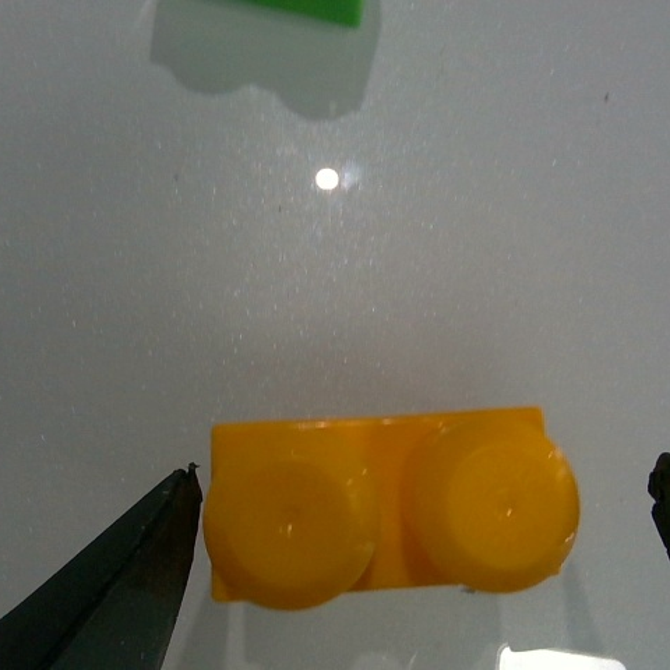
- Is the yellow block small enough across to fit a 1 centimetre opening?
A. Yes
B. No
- B.
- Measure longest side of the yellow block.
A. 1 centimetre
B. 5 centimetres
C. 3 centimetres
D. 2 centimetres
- B.
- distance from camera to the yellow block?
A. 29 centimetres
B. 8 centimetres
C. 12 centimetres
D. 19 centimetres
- B.
